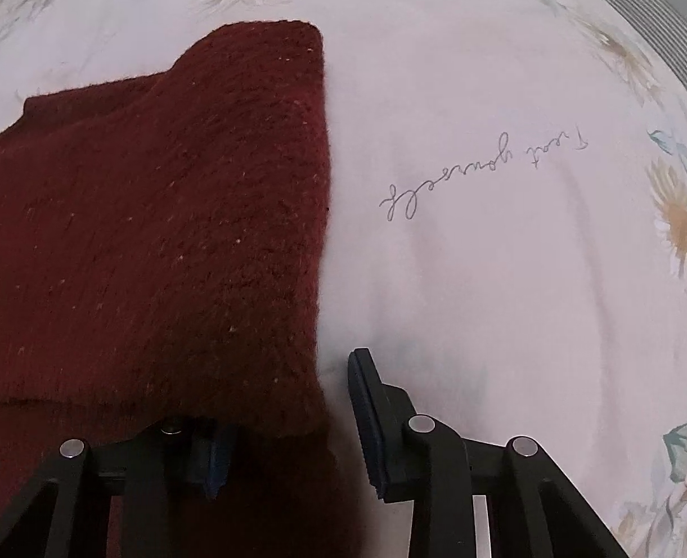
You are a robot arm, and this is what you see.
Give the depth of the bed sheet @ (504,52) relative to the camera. Approximately 171 mm
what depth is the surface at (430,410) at Approximately 117 mm
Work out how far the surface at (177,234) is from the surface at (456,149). Approximately 124 mm
